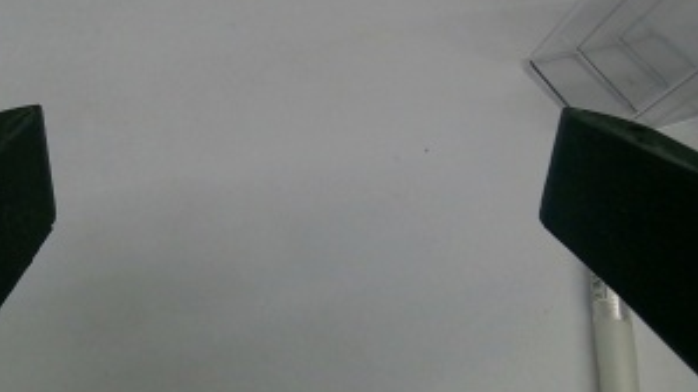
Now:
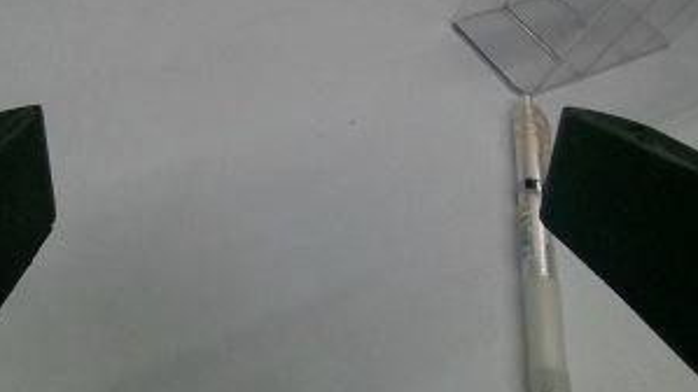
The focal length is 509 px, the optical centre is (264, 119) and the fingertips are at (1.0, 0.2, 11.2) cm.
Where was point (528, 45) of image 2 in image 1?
[601, 90]
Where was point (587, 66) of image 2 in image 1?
[658, 116]
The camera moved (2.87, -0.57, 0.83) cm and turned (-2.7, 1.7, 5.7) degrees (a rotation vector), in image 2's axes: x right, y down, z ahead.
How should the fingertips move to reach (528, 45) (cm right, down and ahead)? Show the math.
Same point in image 1: (601, 90)
Lens distortion: small
Corrected for the turn = (601, 90) rotated by (2.7, -1.7, -5.7) degrees = (576, 34)
Shift in x = 576 - 528 = 48 px
Pixels from centre = 576 - 264 = 312 px
Depth = (focal length · move right - pixels from centre · move ahead) / shift = (509 · 2.87 - 312 · 0.83) / 48 = (1460.83 - 258.96) / 48 = 1201.87 / 48 = 25.0 cm
Right of the camera = (x - centre x) · depth / focal length = (528 - 264) · 25.0 / 509 = 13.0 cm
Down from the camera = (y - centre y) · depth / focal length = (45 - 119) · 25.0 / 509 = -3.6 cm
Offset = (right, down, depth) - fingertips = (13.0, -3.6, 25.0) - (1.0, 0.2, 11.2) = (12.0, -3.8, 13.8) cm
Between the fingers? no
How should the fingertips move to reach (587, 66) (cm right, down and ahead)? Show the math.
Same point in image 1: (658, 116)
Lens distortion: small
Corrected for the turn = (658, 116) rotated by (2.7, -1.7, -5.7) degrees = (632, 55)
Shift in x = 632 - 587 = 45 px
Pixels from centre = 632 - 264 = 368 px
Depth = (focal length · move right - pixels from centre · move ahead) / shift = (509 · 2.87 - 368 · 0.83) / 45 = (1460.83 - 305.44) / 45 = 1155.39 / 45 = 25.7 cm
Right of the camera ≈ 16.5 cm
Down from the camera ≈ -2.7 cm
Offset = (right, down, depth) - fingertips = (16.5, -2.7, 25.7) - (1.0, 0.2, 11.2) = (15.5, -2.9, 14.5) cm
Between the fingers? no
